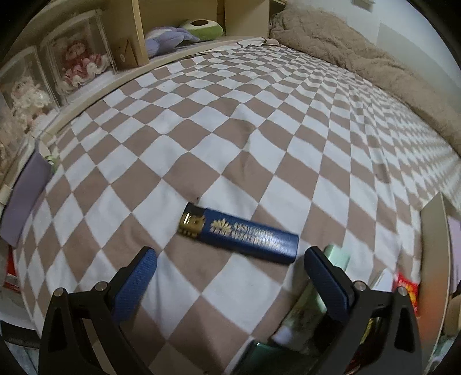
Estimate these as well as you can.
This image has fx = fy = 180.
Q1. Tell me if the blue lighter at pixel (240, 233) is wider than 1 cm. Answer yes or no.
A1. Yes

Q2. What is the distance between the pale green lighter at pixel (338, 256) and the checked bedspread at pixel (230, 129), measured point to point, in cm?
A2. 16

